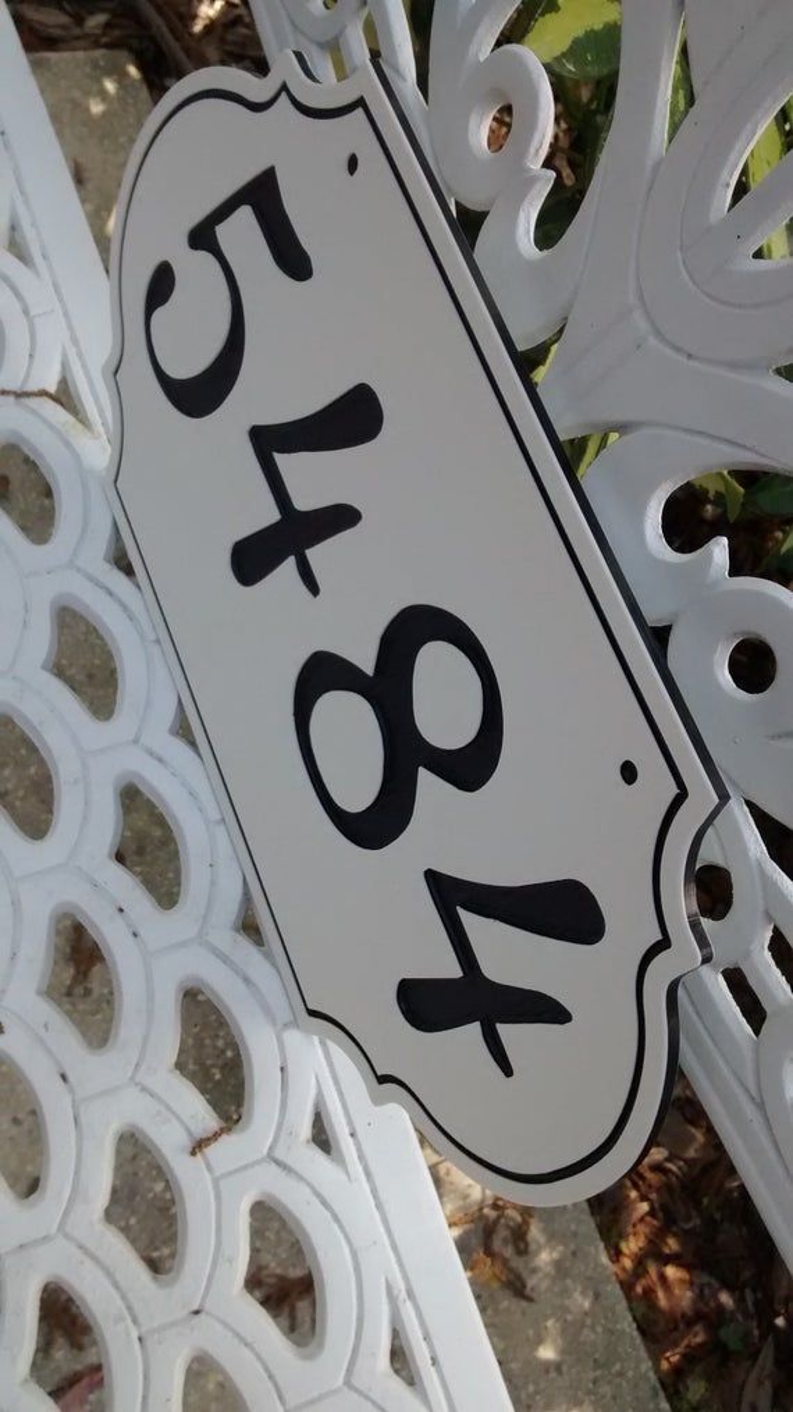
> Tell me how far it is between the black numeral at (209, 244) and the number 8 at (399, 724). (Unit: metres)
Somewhere around 0.176 metres.
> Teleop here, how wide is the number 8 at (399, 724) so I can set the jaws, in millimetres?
I'd put it at 64 millimetres.
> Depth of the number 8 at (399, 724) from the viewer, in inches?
20.0 inches from the camera.
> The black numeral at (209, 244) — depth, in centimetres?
Depth: 55.4 centimetres.
